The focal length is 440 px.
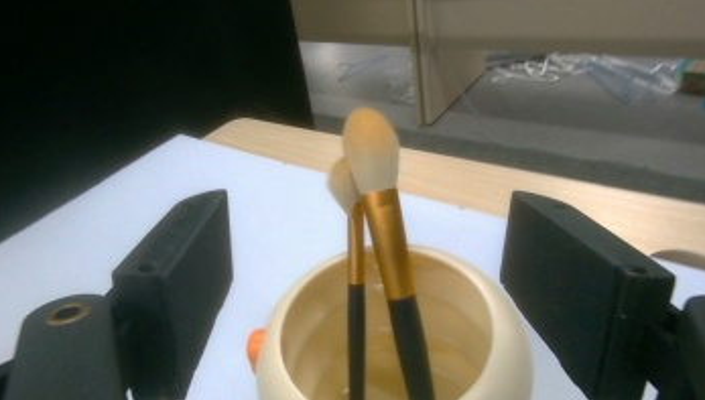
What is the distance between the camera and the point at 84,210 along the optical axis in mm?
461

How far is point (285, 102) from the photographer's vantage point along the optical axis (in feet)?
4.436

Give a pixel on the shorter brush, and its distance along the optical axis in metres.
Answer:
(354,281), 0.192 metres

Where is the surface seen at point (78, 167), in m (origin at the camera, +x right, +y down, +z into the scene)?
(-0.666, -0.079, 1.028)

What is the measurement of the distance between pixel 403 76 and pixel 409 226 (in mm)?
2176

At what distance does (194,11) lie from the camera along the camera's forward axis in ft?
3.984

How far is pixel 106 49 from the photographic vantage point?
40.19 inches

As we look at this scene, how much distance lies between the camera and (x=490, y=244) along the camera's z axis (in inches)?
13.03

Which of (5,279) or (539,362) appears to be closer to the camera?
(539,362)

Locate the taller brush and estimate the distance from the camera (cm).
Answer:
[391,250], 18.4 cm

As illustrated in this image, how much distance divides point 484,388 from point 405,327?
4.5cm

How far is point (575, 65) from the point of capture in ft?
7.273

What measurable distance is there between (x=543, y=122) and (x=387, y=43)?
0.719 m

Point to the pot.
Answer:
(389, 352)

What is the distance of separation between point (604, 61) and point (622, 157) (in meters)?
0.857

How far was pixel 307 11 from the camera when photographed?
1896 millimetres

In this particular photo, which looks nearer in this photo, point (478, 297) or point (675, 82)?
point (478, 297)

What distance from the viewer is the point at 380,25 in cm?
176.0

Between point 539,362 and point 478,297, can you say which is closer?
point 478,297

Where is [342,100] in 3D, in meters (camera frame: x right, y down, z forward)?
(-0.057, -0.527, 2.327)
